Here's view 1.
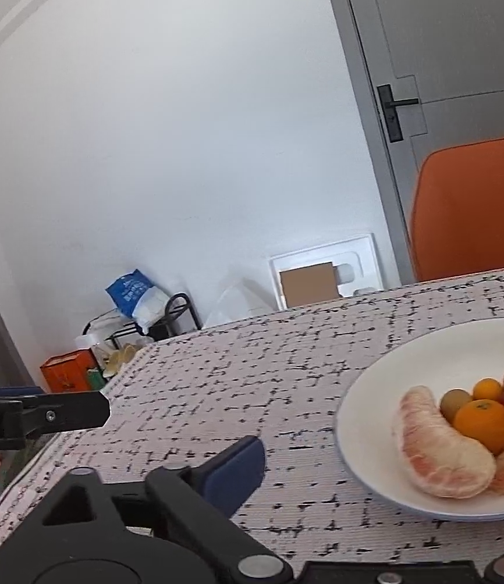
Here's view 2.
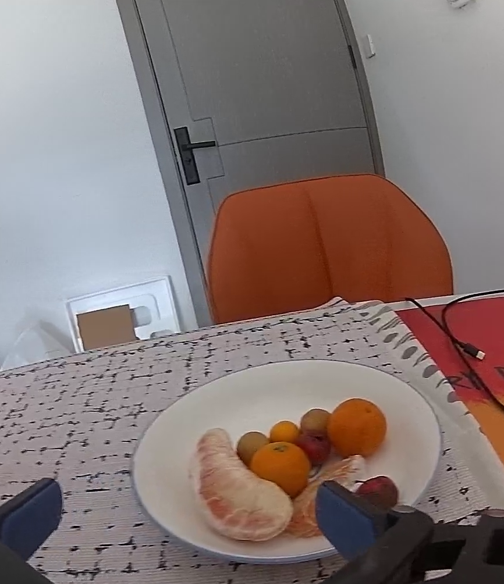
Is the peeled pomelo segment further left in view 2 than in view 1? yes
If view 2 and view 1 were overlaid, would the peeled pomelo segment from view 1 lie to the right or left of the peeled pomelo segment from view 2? right
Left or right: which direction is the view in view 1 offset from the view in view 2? left
